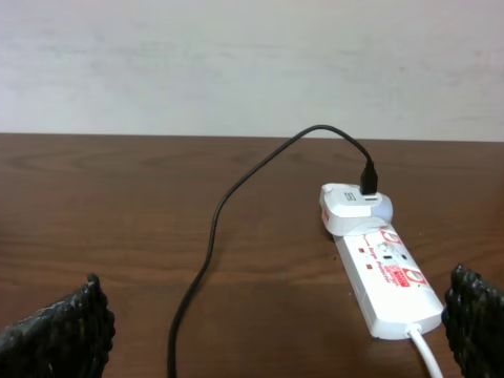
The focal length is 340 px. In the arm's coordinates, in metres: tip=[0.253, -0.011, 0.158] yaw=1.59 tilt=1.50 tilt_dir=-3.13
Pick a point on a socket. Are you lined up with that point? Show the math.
Socket: pixel (383, 274)
Where the gripper would land if lowered straight down: below the image
Error right in the image ≈ 0.105 m
Error up in the image ≈ 0.159 m
Image right, in the arm's axes = (cos(yaw), sin(yaw)) = (cos(1.59), sin(1.59)) = (-0.019, 1.000)
Image up, in the arm's axes = (-sin(yaw), cos(yaw)) = (-1.000, -0.019)
Move = error right × image right + error up × image up = 0.105 × (-0.019, 1.000) + 0.159 × (-1.000, -0.019) = (-0.161, 0.102) m
Goal = tip + move = (0.253, -0.011) + (-0.161, 0.102) = (0.092, 0.091) m
Length of the move = √((-0.161)² + 0.102²) = 0.191 m
Lined up (within 0.02 m)? 0.191 ≥ 0.02, so no
